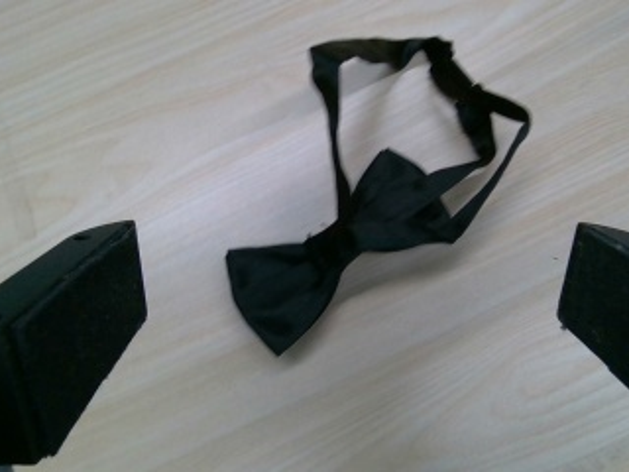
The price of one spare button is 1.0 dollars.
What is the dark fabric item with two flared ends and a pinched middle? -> A bow tie
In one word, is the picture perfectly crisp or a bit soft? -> Soft
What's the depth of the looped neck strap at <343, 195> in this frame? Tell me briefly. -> Roughly 7.7 inches.
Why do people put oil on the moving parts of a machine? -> Oil reduces friction and wear between the parts.
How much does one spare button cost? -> 1.0 dollars
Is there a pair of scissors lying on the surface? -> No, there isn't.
